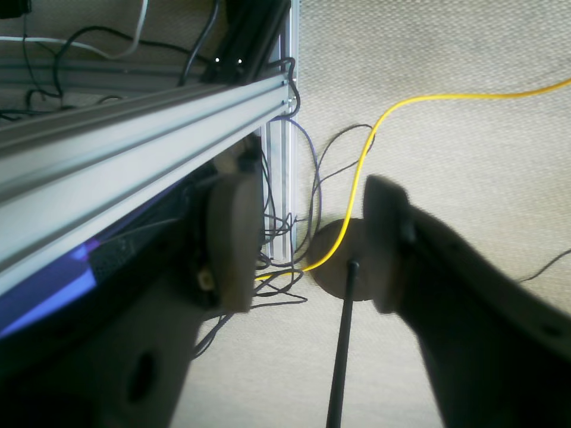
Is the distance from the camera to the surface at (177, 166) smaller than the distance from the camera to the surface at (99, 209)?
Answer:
no
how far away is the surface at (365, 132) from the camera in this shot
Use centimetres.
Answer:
67.8
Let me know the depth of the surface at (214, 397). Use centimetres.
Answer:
125.2
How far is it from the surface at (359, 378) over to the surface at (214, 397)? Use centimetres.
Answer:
58.7
